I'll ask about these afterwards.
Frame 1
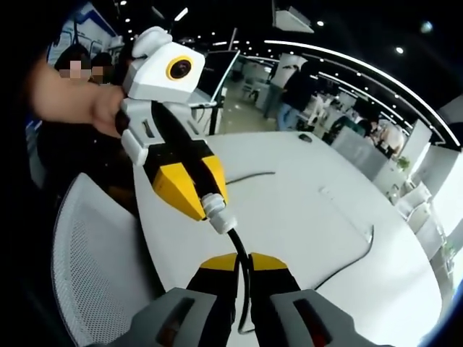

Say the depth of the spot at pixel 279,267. Roughly 0.077 meters
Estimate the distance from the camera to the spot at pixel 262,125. Roughly 3.093 meters
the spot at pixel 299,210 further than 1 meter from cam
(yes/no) No
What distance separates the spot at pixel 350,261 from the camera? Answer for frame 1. Roughly 0.313 meters
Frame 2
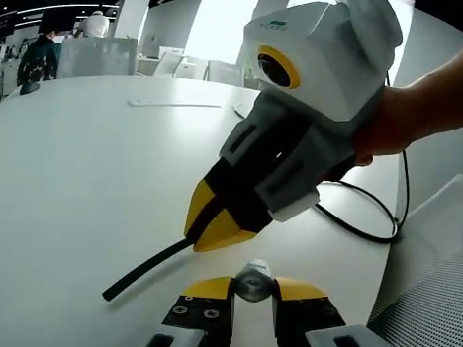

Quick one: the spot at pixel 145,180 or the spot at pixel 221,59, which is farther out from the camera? The spot at pixel 221,59
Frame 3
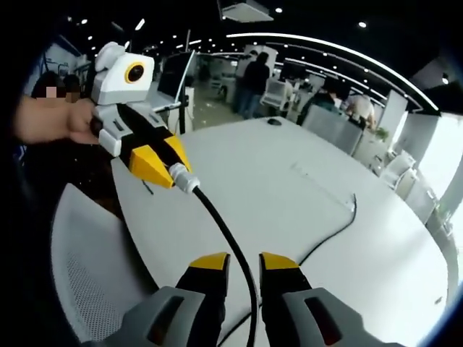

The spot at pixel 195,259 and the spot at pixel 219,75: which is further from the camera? The spot at pixel 219,75
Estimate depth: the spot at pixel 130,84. Roughly 0.119 meters
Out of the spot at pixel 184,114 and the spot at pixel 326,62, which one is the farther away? The spot at pixel 326,62
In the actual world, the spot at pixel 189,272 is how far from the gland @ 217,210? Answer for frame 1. Roughly 0.214 meters
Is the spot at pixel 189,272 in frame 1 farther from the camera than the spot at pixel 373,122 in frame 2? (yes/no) Yes
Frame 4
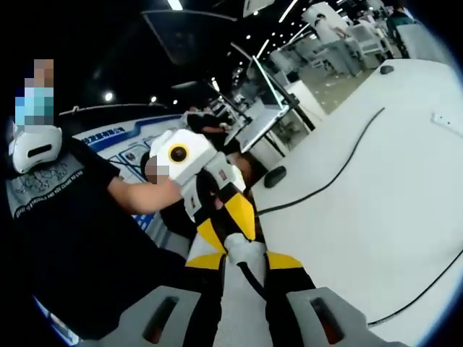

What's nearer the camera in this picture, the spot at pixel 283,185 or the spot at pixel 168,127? The spot at pixel 283,185
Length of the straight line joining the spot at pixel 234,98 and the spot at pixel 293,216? Roughly 5.100 meters
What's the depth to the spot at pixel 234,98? Roughly 4.619 meters
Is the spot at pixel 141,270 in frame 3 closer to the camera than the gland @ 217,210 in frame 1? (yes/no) No
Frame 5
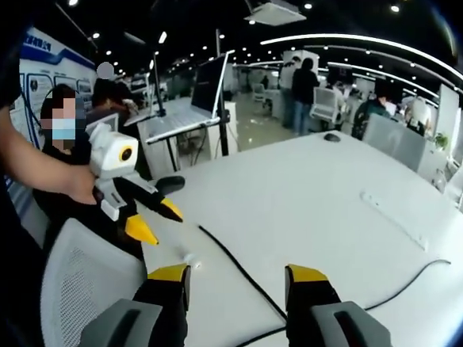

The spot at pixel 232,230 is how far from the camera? Roughly 0.343 meters
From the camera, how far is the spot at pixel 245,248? Roughly 0.300 meters
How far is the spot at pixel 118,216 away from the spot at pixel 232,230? Roughly 0.232 meters
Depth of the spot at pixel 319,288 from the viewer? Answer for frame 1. Roughly 0.252 meters
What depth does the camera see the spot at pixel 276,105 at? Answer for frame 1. Roughly 3.164 meters
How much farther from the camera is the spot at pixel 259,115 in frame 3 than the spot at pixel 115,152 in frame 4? 1.652 meters
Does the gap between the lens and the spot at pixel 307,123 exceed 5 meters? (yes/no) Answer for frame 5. No
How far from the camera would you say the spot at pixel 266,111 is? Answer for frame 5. Roughly 4.373 meters
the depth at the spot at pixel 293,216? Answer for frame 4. Roughly 0.367 meters
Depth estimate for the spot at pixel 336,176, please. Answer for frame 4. Roughly 0.331 meters
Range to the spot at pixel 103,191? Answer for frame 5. Roughly 0.193 meters
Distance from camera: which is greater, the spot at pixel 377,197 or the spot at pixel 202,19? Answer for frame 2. The spot at pixel 202,19
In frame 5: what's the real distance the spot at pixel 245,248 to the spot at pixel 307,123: Roughly 3.245 meters
